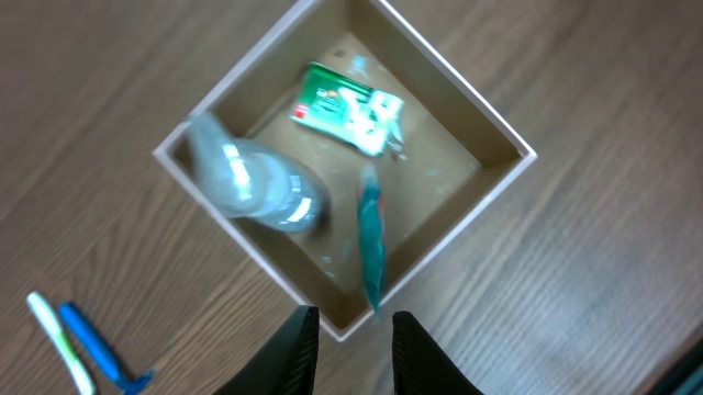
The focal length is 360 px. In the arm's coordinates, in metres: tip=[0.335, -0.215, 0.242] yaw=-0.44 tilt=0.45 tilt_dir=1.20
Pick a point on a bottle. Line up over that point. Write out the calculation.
Bottle: at (257, 185)
Where the gripper would land: (360, 233)
Offset right in the image: about -0.053 m
Offset up in the image: about 0.040 m
Image right, in the arm's axes = (cos(yaw), sin(yaw)) = (cos(-0.44), sin(-0.44)) = (0.905, -0.426)
Image up, in the arm's axes = (-sin(yaw), cos(yaw)) = (0.426, 0.905)
Move = offset right * image right + offset up * image up = -0.053 * (0.905, -0.426) + 0.040 * (0.426, 0.905) = (-0.031, 0.059) m
Goal = tip + move = (0.335, -0.215) + (-0.031, 0.059) = (0.304, -0.156) m
Length of the move = sqrt((-0.031)^2 + 0.059^2) = 0.067 m
Lined up to begin with (within 0.02 m)? 0.067 >= 0.02, so no
